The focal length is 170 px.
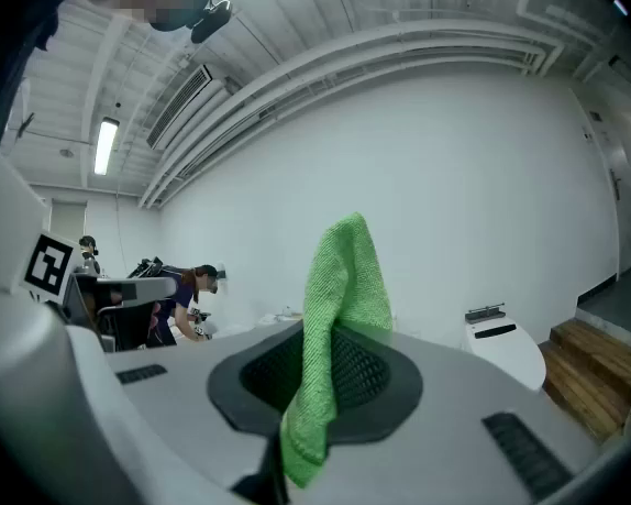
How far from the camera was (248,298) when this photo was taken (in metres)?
1.715

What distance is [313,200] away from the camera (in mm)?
1348

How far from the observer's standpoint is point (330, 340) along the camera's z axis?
0.099 metres

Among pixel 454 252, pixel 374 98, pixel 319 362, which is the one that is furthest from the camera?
pixel 374 98

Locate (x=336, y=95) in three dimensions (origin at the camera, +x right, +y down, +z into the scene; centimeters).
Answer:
(19.5, -150.7, 119.6)

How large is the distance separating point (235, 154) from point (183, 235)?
1.668 m

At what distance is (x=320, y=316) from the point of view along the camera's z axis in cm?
10.1

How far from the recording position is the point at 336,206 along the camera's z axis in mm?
1267

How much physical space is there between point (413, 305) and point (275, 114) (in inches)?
84.41

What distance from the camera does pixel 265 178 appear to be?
61.62 inches

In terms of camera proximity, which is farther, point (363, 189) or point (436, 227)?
point (363, 189)

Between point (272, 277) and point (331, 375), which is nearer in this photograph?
point (331, 375)

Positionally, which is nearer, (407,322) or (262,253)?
(407,322)

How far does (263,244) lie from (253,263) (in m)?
0.238

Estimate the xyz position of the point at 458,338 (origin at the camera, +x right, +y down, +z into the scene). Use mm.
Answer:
(1029, 644, 903)

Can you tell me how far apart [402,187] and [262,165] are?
1.389 meters

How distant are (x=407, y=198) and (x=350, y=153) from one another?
0.587 m

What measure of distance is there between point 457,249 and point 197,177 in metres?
3.293

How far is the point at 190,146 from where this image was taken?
5.133 ft

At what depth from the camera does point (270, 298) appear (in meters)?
1.582

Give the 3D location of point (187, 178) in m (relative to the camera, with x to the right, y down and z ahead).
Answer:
(-2.079, -1.150, 2.151)

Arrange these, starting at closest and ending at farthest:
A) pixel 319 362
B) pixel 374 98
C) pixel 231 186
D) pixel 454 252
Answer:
1. pixel 319 362
2. pixel 454 252
3. pixel 374 98
4. pixel 231 186

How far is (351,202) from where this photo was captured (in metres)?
1.217
